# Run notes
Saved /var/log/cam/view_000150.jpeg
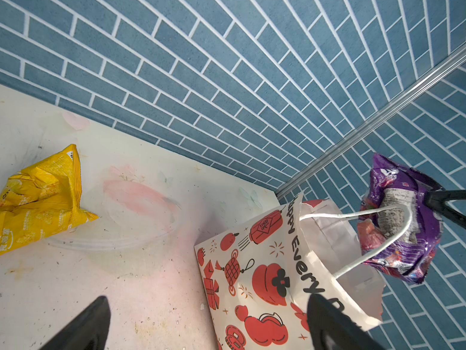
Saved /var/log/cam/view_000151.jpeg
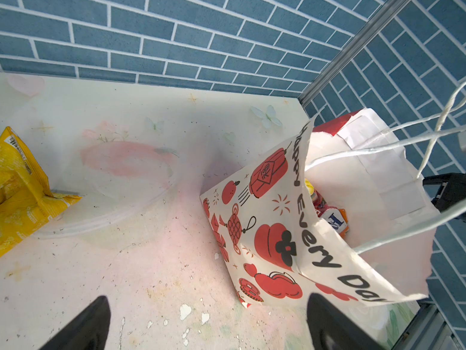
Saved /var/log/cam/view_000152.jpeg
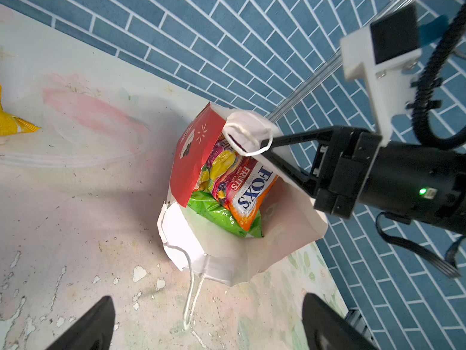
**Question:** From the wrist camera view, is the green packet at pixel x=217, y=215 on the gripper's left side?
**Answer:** no

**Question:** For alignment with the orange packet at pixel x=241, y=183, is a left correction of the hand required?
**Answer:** no

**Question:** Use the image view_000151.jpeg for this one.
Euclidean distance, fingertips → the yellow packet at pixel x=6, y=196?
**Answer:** roughly 306 millimeters

